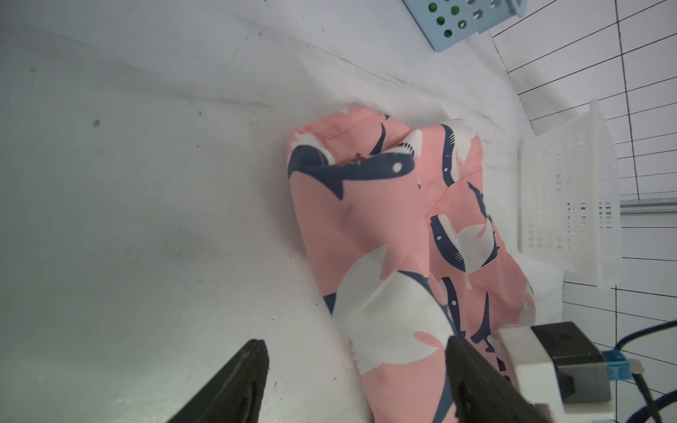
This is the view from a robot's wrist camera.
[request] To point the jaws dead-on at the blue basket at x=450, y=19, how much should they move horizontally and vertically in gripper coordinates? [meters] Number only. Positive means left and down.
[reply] -0.11, -0.14
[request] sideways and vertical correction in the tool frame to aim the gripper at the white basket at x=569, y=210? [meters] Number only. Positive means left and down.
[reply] -0.35, 0.07
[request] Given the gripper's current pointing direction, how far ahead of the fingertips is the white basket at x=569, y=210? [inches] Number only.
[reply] 10
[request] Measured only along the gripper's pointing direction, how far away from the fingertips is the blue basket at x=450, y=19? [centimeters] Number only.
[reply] 23
